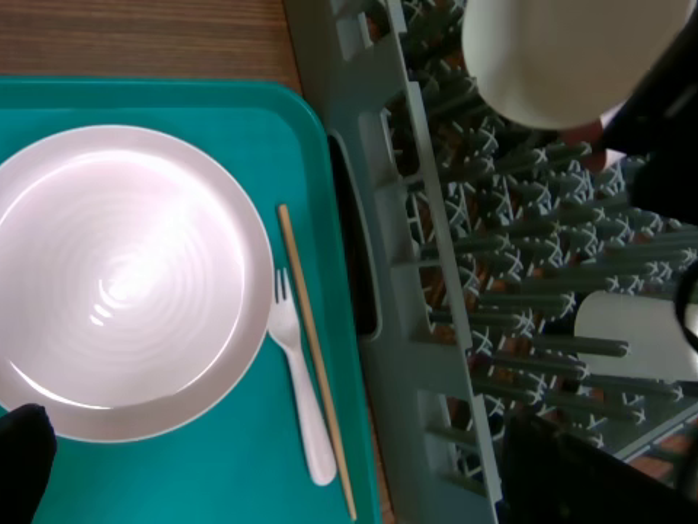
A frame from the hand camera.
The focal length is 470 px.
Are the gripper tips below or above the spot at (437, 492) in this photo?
Above
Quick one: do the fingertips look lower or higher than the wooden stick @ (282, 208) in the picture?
Lower
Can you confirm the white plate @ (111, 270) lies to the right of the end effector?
No
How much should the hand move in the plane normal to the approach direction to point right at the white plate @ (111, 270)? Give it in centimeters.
Left by 10.3 centimeters, down by 5.9 centimeters
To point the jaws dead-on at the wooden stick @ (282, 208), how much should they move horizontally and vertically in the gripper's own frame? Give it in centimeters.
Right by 0.3 centimeters, down by 4.2 centimeters
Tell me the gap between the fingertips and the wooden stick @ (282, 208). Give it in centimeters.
25.4 centimeters
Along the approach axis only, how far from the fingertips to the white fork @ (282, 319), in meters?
0.208 meters
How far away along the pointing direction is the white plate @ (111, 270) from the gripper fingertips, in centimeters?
18.8 centimeters
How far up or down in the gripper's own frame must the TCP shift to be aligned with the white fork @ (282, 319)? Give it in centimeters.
Down by 10.8 centimeters
